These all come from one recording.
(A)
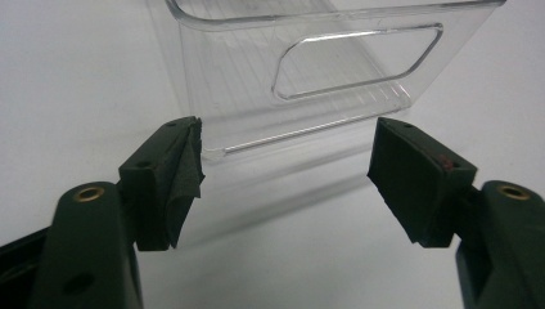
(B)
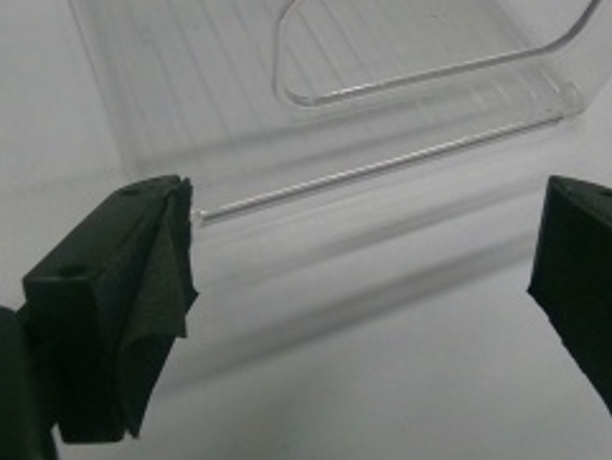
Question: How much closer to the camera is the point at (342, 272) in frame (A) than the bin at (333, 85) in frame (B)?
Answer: 0.056 m.

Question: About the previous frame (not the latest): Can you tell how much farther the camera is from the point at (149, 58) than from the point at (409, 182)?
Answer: 0.092 m.

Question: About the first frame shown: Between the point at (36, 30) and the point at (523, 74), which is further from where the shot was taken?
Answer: The point at (523, 74).

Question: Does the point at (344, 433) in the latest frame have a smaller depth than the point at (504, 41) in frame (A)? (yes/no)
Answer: Yes.

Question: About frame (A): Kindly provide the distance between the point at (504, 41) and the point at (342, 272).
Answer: 0.300 m.

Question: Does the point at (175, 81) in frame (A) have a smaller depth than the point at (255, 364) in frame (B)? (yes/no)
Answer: No.

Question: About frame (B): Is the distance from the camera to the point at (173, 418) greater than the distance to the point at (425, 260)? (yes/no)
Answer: No.

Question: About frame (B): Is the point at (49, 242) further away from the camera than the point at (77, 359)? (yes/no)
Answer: Yes.

